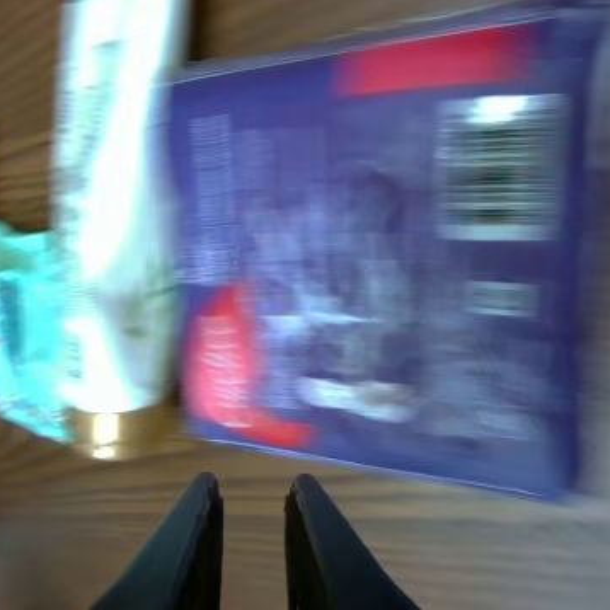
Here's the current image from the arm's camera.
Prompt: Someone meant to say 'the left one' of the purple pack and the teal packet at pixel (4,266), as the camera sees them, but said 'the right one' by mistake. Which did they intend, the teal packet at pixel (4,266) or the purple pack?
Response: the teal packet

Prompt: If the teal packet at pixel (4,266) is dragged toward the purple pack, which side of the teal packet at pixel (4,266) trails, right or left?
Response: left

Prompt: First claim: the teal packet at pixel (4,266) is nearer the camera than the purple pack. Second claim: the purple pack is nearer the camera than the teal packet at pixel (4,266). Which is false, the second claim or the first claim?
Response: the first claim

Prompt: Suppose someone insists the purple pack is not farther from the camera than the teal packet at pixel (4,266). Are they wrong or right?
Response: right

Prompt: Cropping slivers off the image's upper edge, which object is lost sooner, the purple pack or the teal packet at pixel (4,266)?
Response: the purple pack

